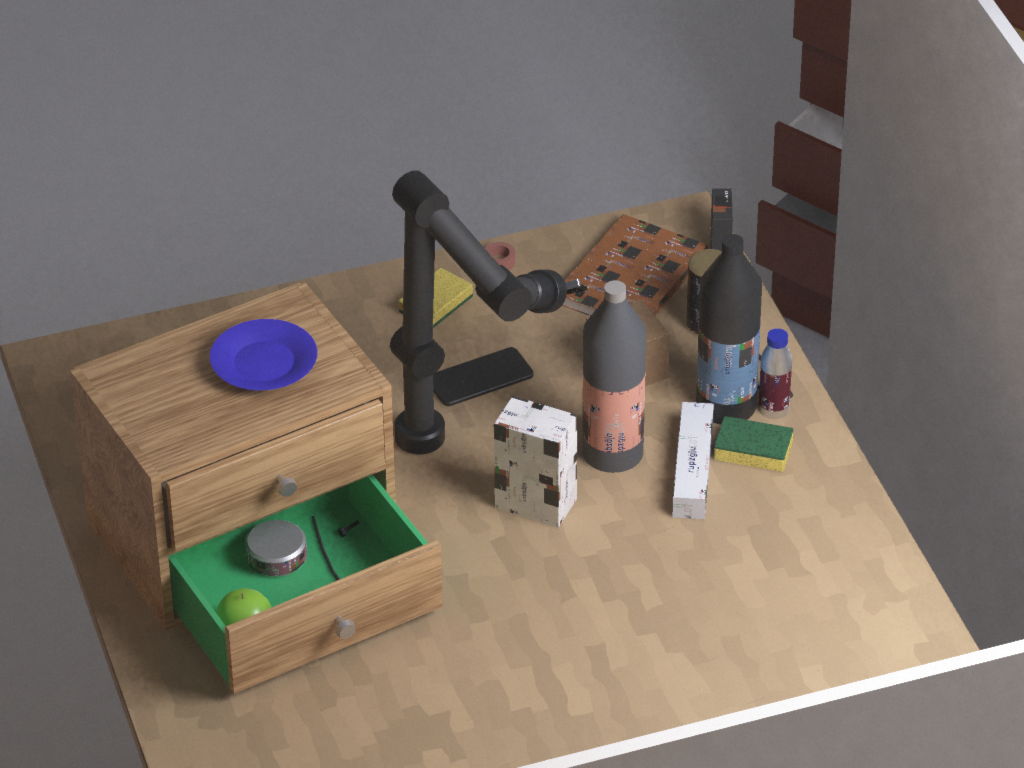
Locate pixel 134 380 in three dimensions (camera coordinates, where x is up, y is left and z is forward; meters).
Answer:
(0.005, 0.512, 5.078)

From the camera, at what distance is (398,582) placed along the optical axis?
199.04 inches

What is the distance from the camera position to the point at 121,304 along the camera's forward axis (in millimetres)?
7048

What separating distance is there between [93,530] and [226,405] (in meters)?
0.358

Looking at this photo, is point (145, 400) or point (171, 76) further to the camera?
point (171, 76)

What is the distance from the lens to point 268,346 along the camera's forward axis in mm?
5122

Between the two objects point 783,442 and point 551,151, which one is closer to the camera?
point 783,442

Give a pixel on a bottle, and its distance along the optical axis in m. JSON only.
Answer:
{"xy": [775, 376], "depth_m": 5.378}

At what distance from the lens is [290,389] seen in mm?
5062

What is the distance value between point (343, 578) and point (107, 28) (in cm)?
292.6

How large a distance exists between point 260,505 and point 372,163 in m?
2.378

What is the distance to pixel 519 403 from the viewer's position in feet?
17.131

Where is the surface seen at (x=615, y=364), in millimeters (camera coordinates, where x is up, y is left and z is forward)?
(27, -144, 5214)

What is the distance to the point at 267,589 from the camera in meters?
5.160

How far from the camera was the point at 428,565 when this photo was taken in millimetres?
5067

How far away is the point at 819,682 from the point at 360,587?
632mm

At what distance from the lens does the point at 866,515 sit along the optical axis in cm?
528.4

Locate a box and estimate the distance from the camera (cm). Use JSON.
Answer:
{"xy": [693, 460], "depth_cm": 531.1}
